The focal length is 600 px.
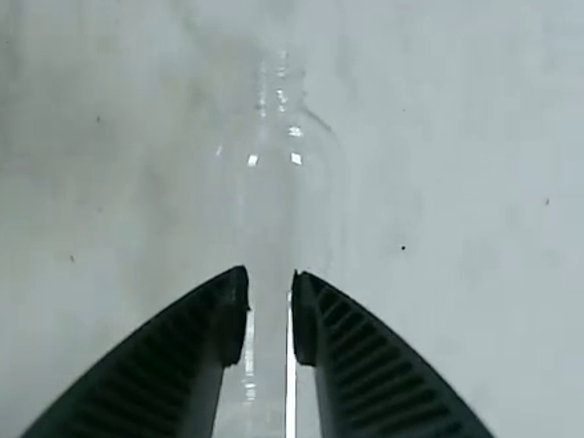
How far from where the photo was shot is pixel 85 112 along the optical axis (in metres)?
0.19

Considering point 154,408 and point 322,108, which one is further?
point 322,108

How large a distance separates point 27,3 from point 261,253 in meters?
0.11

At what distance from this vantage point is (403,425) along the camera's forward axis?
9.2 cm

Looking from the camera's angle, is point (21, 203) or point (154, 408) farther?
point (21, 203)

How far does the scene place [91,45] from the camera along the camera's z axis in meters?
0.19

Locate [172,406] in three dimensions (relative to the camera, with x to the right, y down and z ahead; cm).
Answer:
(-1.9, 3.0, 9.7)

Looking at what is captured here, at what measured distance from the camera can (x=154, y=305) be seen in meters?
0.19

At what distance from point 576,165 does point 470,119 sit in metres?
0.04

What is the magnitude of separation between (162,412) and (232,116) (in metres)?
0.12

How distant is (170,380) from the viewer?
10.3 centimetres

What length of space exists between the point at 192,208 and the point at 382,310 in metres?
0.07

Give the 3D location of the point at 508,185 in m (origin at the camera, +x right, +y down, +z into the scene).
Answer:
(0.076, -0.012, 0.213)

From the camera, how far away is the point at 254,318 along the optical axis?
7.86 inches

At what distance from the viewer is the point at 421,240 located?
208mm

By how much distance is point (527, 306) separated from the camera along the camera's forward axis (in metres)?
0.22

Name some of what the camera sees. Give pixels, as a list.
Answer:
- topless clear bottle [274, 172]
